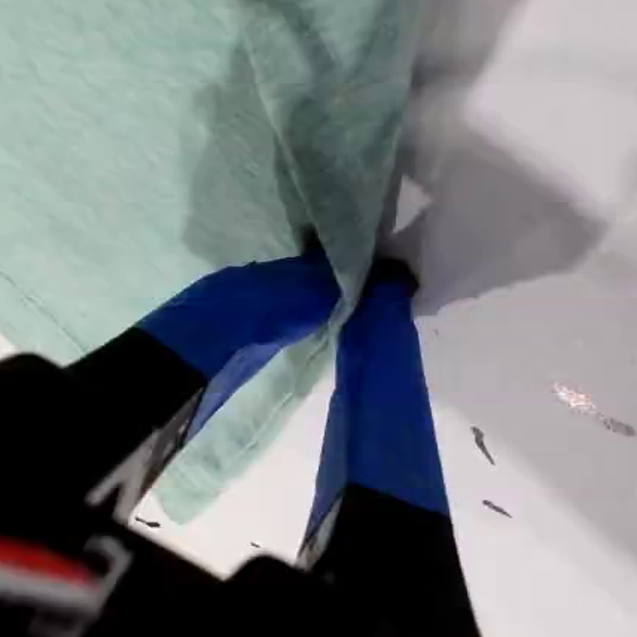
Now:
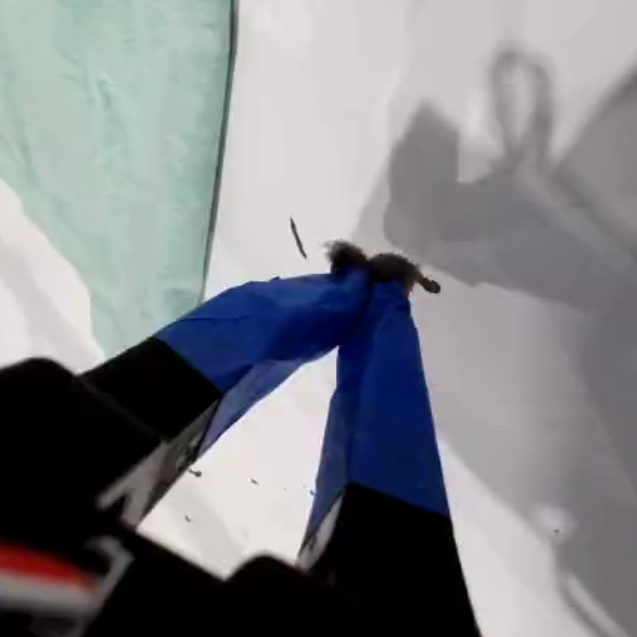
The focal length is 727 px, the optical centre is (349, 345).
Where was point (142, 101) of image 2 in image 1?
[127, 144]
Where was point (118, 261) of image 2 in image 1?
[66, 309]
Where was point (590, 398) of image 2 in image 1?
out of view
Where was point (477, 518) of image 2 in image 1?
[601, 586]
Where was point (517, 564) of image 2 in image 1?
out of view
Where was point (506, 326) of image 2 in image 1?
out of view
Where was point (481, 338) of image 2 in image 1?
out of view
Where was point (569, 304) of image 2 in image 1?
out of view
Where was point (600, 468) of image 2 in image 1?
out of view
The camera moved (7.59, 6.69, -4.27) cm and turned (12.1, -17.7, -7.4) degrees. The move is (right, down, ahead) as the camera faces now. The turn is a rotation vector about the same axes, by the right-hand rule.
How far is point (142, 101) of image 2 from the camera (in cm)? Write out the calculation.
Match in image 1: (127, 144)
Lens distortion: small
Without the rotation = (127, 144) rotated by (-12.1, 17.7, 7.4) degrees = (378, 297)
Shift in x = 378 - 142 = 236 px
Pixels from centre = 378 - 349 = 29 px
Depth = (focal length × move right - pixels from centre × move ahead) / shift = (727 × 7.59 - 29 × (-4.27)) / 236 = (5517.93 - (-123.83)) / 236 = 5641.76 / 236 = 23.9 cm
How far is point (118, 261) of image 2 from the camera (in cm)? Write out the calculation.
Match in image 1: (66, 309)
Lens distortion: small
Without the rotation = (66, 309) rotated by (-12.1, 17.7, 7.4) degrees = (299, 441)
Shift in x = 299 - 118 = 181 px
Pixels from centre = 299 - 349 = -50 px
Depth = (focal length × move right - pixels from centre × move ahead) / shift = (727 × 7.59 - (-50) × (-4.27)) / 181 = (5517.93 - 213.5) / 181 = 5304.43 / 181 = 29.3 cm
